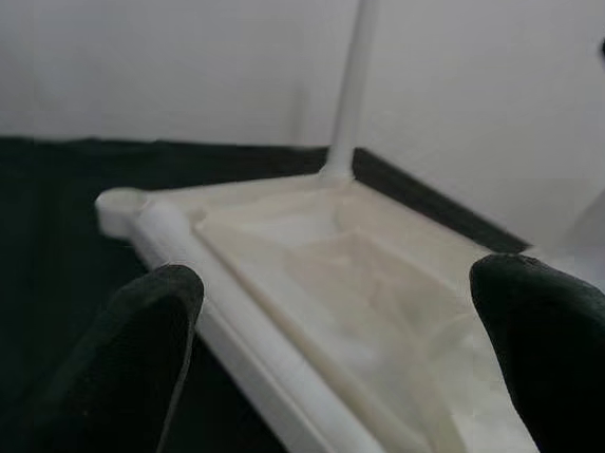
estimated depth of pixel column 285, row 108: 77.5 cm
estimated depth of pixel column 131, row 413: 6.8 cm
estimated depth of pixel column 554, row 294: 7.4 cm
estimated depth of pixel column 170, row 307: 8.0 cm
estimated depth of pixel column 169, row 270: 9.4 cm
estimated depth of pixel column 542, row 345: 7.3 cm
